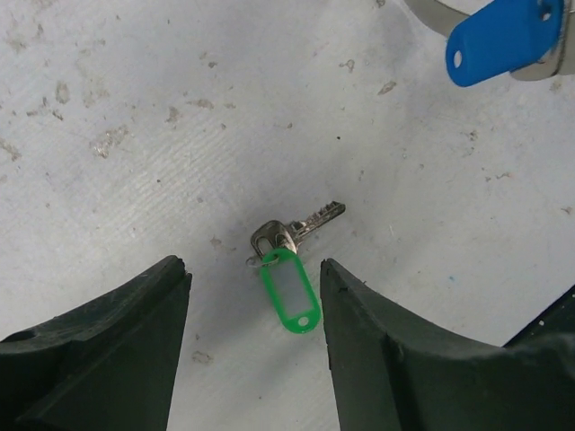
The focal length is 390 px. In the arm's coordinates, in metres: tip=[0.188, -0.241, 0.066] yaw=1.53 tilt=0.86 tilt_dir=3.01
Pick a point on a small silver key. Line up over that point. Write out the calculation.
Small silver key: pixel (284, 235)
Where the gripper would land: (246, 249)
Offset right in the image ~ 0.021 m
Offset up in the image ~ 0.007 m
Image right, in the arm's axes = (cos(yaw), sin(yaw)) = (cos(1.53), sin(1.53)) = (0.041, 0.999)
Image up, in the arm's axes = (-sin(yaw), cos(yaw)) = (-0.999, 0.041)
Move = offset right * image right + offset up * image up = 0.021 * (0.041, 0.999) + 0.007 * (-0.999, 0.041) = (-0.006, 0.021) m
Goal = tip + move = (0.188, -0.241) + (-0.006, 0.021) = (0.182, -0.220) m
Length of the move = sqrt((-0.006)**2 + 0.021**2) = 0.022 m
Lined up already (within 0.02 m)? 0.022 >= 0.02, so no
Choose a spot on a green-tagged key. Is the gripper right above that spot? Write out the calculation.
Green-tagged key: pixel (284, 274)
Where the gripper would land: (246, 249)
Offset right in the image ~ 0.021 m
Offset up in the image ~ -0.013 m
Image right, in the arm's axes = (cos(yaw), sin(yaw)) = (cos(1.53), sin(1.53)) = (0.041, 0.999)
Image up, in the arm's axes = (-sin(yaw), cos(yaw)) = (-0.999, 0.041)
Move = offset right * image right + offset up * image up = 0.021 * (0.041, 0.999) + (-0.013) * (-0.999, 0.041) = (0.014, 0.020) m
Goal = tip + move = (0.188, -0.241) + (0.014, 0.020) = (0.202, -0.221) m
Length of the move = sqrt(0.014**2 + 0.020**2) = 0.024 m
Lined up (within 0.02 m)? 0.024 >= 0.02, so no
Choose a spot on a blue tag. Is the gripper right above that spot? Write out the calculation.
Blue tag: pixel (503, 38)
Where the gripper would land: (246, 249)
Offset right in the image ~ 0.078 m
Offset up in the image ~ 0.075 m
Image right, in the arm's axes = (cos(yaw), sin(yaw)) = (cos(1.53), sin(1.53)) = (0.041, 0.999)
Image up, in the arm's axes = (-sin(yaw), cos(yaw)) = (-0.999, 0.041)
Move = offset right * image right + offset up * image up = 0.078 * (0.041, 0.999) + 0.075 * (-0.999, 0.041) = (-0.072, 0.081) m
Goal = tip + move = (0.188, -0.241) + (-0.072, 0.081) = (0.116, -0.160) m
Length of the move = sqrt((-0.072)**2 + 0.081**2) = 0.108 m
Lined up (within 0.02 m)? 0.108 >= 0.02, so no
